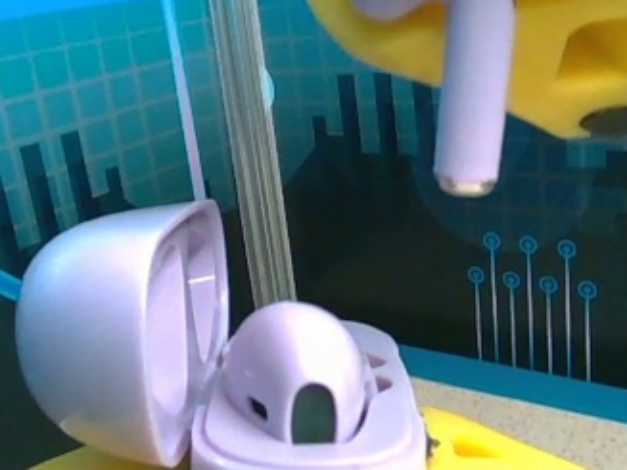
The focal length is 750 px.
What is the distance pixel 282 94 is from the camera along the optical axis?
2.691 ft

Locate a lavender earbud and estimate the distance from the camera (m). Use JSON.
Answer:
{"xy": [470, 89], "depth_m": 0.068}

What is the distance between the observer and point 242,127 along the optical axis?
2.728 feet

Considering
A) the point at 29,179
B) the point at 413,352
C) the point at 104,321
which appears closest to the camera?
the point at 104,321

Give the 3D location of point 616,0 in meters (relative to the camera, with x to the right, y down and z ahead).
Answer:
(0.029, -0.022, 0.070)

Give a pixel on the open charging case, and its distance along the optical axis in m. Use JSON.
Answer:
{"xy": [300, 459], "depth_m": 0.058}

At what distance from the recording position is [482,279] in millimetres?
766

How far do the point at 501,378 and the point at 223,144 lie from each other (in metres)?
0.384

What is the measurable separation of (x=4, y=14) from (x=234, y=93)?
0.277 meters

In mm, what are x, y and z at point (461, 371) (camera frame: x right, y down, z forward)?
(152, 139, 784)

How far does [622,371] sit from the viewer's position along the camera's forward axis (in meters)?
0.718

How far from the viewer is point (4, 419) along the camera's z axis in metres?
0.640

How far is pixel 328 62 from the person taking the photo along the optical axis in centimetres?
77.3

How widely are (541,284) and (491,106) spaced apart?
69.7 cm

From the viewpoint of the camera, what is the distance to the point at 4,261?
625 mm

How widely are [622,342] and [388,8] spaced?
70.9cm

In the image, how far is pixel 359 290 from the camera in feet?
2.826

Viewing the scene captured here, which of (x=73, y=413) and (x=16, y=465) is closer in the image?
(x=73, y=413)

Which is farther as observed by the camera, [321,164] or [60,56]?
[321,164]
